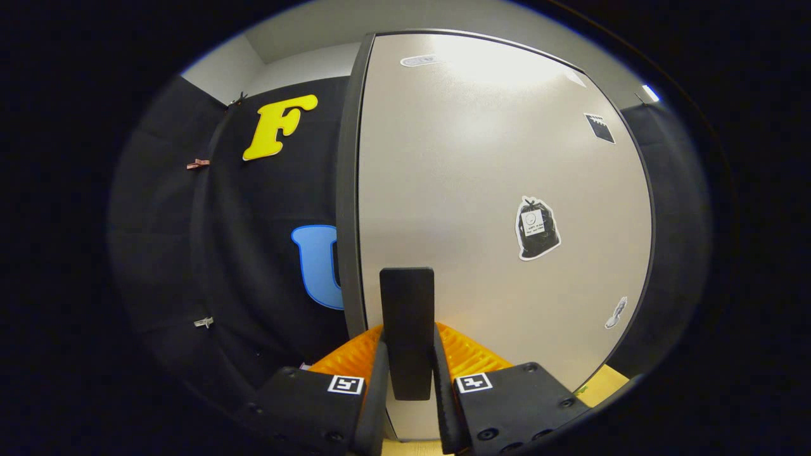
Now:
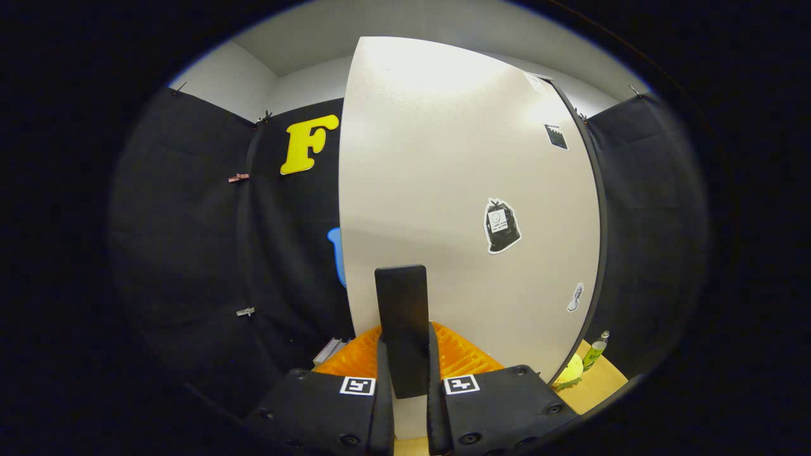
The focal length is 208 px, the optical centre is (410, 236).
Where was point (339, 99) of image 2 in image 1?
[325, 79]
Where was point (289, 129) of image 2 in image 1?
[260, 110]
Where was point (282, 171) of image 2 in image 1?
[245, 156]
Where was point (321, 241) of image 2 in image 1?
[283, 241]
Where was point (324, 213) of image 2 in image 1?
[291, 207]
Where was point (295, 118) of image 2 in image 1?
[270, 99]
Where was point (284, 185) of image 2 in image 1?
[246, 173]
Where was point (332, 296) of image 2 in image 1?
[300, 306]
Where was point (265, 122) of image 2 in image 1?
[238, 104]
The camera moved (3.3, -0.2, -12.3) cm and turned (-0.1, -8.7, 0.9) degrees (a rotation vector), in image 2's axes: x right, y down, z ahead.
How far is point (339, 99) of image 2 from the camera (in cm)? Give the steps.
Match in image 1: (325, 79)
Lens distortion: too large to triangulate
Estimated depth ≈ 73.2 cm
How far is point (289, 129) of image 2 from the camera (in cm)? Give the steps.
Match in image 1: (260, 110)
Lens distortion: too large to triangulate
Estimated depth ≈ 72.7 cm
